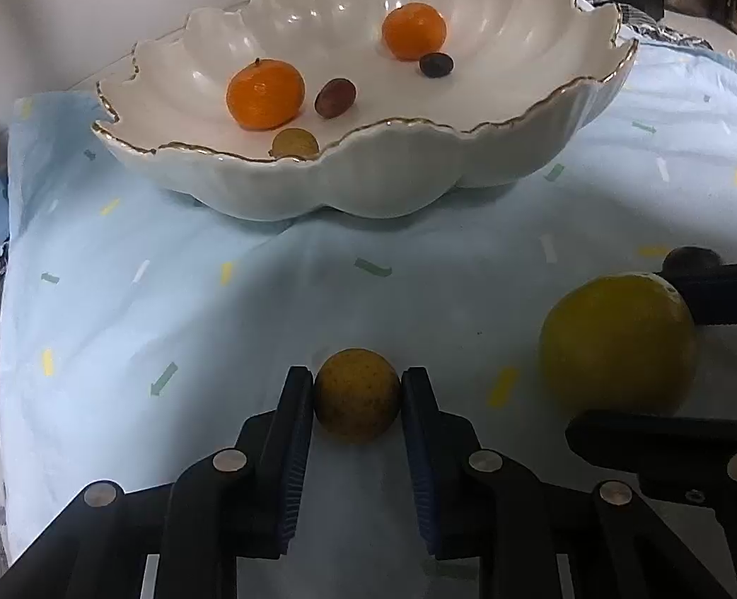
[request] is the spot at pixel (555, 436) more distant from the lens than the spot at pixel (617, 446)
[reply] yes
[request] For the spot at pixel (660, 426) and the spot at pixel (187, 405), which is farther from the camera?
[reply] the spot at pixel (187, 405)
[request] Please estimate how far the spot at pixel (660, 426) lies from the spot at pixel (153, 531). Give it in centimetres.
[reply] 10.6 centimeters
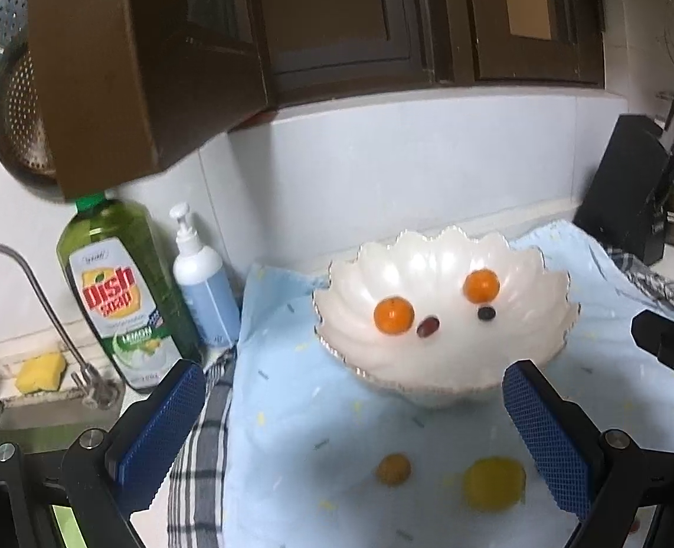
[request] is the spot at pixel (344, 65) more distant from the lens than the spot at pixel (100, 384)
[reply] yes
[request] For the spot at pixel (228, 181) and the spot at pixel (269, 426), which is farther from the camera?
[reply] the spot at pixel (228, 181)
[request] Please estimate how far the spot at pixel (634, 104) lies from the spot at pixel (344, 65). Give it in centimetres.
[reply] 59.0 centimeters
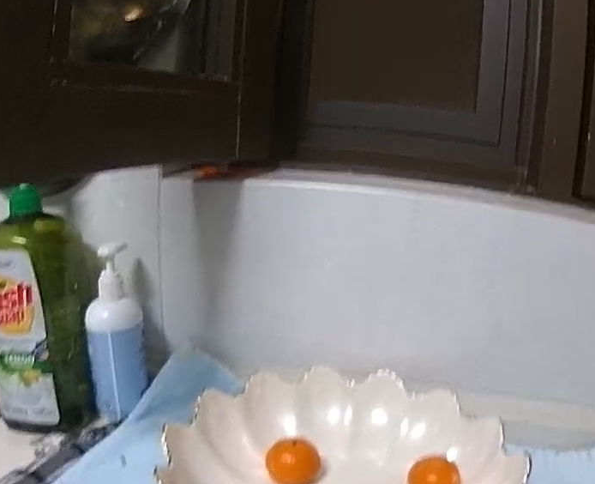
[request] is the spot at pixel (265, 283) more distant from the lens than the spot at pixel (113, 452)
[reply] yes
[request] Please estimate how far the spot at pixel (399, 473) lies from the spot at pixel (585, 213). Give it in centimetres.
[reply] 31.5 centimeters
